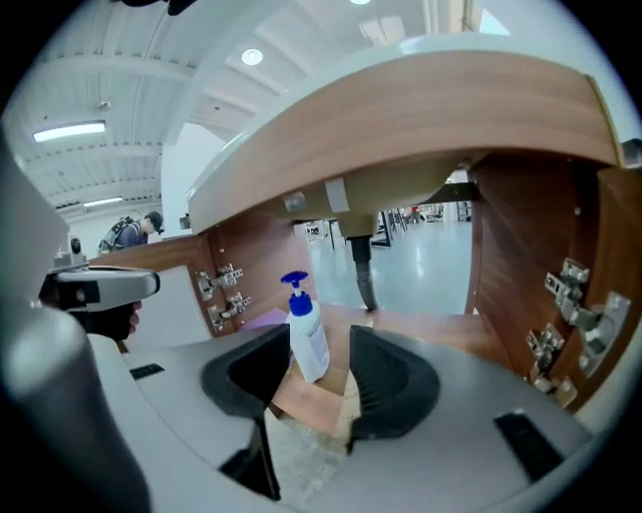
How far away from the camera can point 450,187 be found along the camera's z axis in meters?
0.287

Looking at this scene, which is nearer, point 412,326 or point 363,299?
point 412,326

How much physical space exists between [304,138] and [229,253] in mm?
318

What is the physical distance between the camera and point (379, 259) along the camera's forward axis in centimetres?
135.4

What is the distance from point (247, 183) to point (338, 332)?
315mm

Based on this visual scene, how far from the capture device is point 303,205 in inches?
8.98

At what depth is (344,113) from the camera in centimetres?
7.7

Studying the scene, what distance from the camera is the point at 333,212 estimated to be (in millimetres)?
234

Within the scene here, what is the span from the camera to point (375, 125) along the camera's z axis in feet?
0.236

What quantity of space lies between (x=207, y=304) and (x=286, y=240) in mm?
305

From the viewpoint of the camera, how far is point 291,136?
0.328 feet

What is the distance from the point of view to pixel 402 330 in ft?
0.870

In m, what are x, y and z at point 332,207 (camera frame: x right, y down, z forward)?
(0.014, -0.067, 0.215)

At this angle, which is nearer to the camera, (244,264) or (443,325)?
(443,325)

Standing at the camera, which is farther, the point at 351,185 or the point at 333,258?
the point at 333,258

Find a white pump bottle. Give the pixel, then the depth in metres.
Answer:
(307, 339), 0.179 metres

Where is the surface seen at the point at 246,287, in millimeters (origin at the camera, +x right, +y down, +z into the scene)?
(-194, 86, 355)

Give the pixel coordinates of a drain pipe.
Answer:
(363, 266)

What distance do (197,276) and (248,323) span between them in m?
0.172
